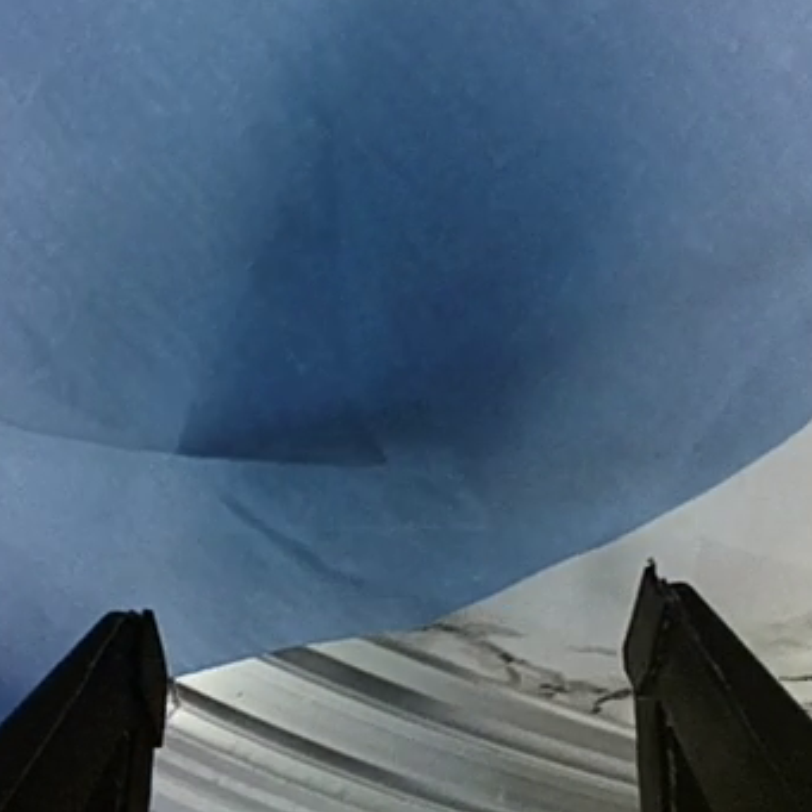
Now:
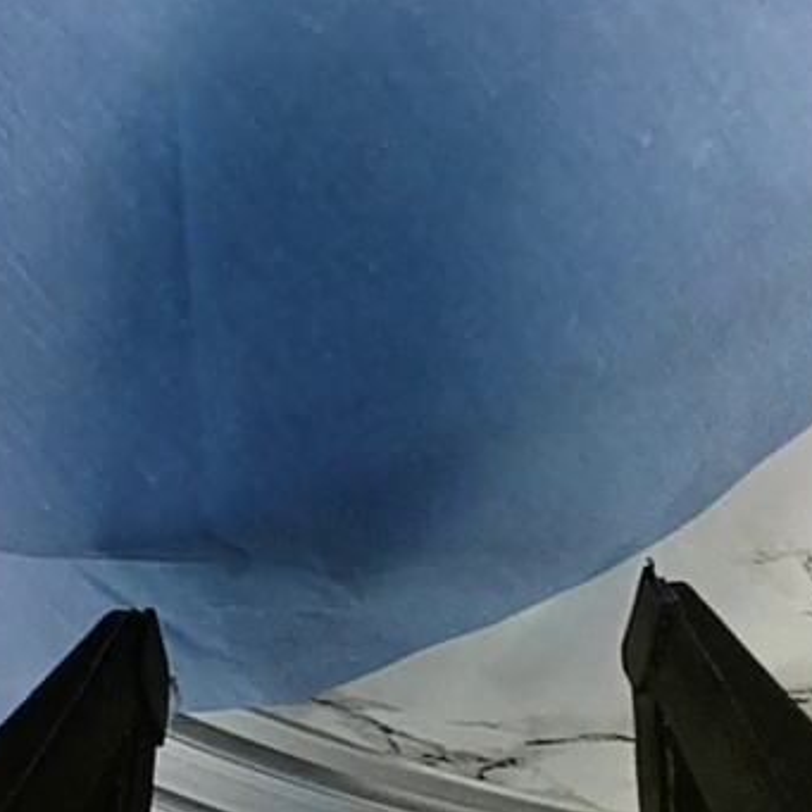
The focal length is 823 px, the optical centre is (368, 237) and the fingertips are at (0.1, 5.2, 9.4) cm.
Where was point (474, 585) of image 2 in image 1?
[596, 495]
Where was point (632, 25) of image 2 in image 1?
out of view
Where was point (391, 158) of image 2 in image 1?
[511, 66]
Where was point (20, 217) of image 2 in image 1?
[184, 132]
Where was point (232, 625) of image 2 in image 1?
[362, 543]
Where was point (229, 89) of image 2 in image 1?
[368, 12]
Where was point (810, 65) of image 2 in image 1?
out of view
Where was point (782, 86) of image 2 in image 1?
out of view
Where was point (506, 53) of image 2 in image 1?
out of view
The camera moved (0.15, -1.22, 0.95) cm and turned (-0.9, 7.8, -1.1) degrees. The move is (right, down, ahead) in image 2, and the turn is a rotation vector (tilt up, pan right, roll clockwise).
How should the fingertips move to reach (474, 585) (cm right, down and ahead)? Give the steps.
Same point in image 1: (596, 495)
Lens distortion: too large to triangulate
Estimated depth ≈ 10.7 cm
Right of the camera ≈ 1.5 cm
Down from the camera ≈ 4.8 cm
From the fingertips = (right, down, depth) − fingertips = (1.5, 4.8, 10.7) − (0.1, 5.2, 9.4) = (1.4, -0.4, 1.3) cm
Between the fingers? maybe
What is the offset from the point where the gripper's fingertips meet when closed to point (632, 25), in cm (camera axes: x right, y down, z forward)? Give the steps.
Same point in image 1: out of view, so can't triangulate
Estimated depth ≈ 8.2 cm
Right of the camera ≈ 2.8 cm
Down from the camera ≈ -2.3 cm
From the fingertips = (right, down, depth) − fingertips = (2.8, -2.3, 8.2) − (0.1, 5.2, 9.4) = (2.7, -7.5, -1.2) cm
Between the fingers? no
